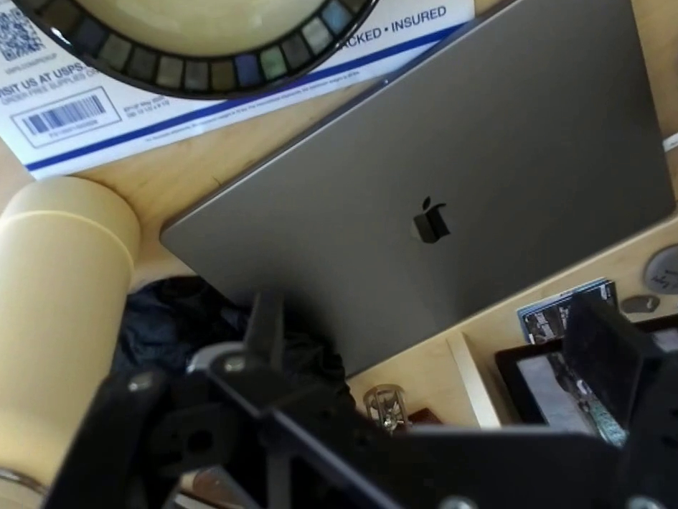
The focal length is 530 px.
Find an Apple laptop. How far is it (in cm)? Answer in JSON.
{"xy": [450, 150], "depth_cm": 38.3}
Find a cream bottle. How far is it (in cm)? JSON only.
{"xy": [48, 315], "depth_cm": 26.9}
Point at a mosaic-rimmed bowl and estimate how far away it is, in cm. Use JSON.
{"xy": [197, 45], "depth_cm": 30.2}
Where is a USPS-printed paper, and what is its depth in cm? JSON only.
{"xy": [69, 121], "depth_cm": 33.3}
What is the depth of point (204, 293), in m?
0.418
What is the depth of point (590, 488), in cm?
8.3
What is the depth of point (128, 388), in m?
0.104
